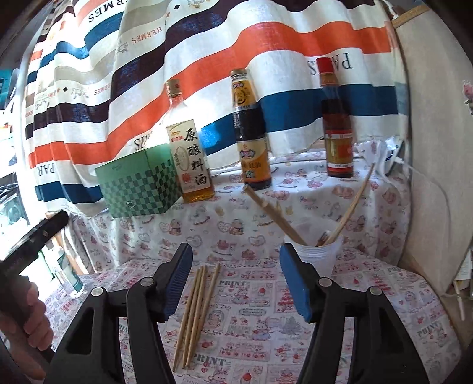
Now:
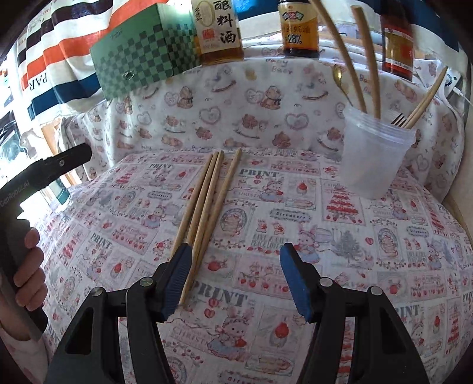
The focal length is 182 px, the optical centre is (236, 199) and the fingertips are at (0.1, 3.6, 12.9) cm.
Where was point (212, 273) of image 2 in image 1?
[204, 348]
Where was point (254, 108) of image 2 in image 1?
[225, 235]
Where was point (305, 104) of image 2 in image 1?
[261, 229]
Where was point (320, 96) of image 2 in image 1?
[270, 222]
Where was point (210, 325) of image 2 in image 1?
[205, 376]
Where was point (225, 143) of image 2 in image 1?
[208, 258]
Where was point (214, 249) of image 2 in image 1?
[204, 335]
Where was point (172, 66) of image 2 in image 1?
[162, 204]
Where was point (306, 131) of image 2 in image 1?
[265, 246]
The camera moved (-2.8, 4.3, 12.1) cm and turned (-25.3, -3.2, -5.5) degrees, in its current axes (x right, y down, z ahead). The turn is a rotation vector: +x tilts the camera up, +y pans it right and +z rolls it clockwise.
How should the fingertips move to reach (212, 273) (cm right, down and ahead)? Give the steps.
Match in image 1: (204, 348)
Lens distortion: too large to triangulate
Depth by eye ≈ 15.3 cm
Right of the camera ≈ -2.1 cm
Down from the camera ≈ 6.6 cm
From the fingertips = (right, down, depth) − fingertips = (-2.1, 6.6, 15.3) − (0.1, 3.6, 12.9) = (-2.2, 3.0, 2.4) cm
Between the fingers? no
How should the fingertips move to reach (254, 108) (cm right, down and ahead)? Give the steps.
Match in image 1: (225, 235)
Lens distortion: too large to triangulate
Depth by eye ≈ 24.6 cm
Right of the camera ≈ 2.7 cm
Down from the camera ≈ -13.5 cm
From the fingertips = (right, down, depth) − fingertips = (2.7, -13.5, 24.6) − (0.1, 3.6, 12.9) = (2.6, -17.1, 11.7) cm
Between the fingers? no
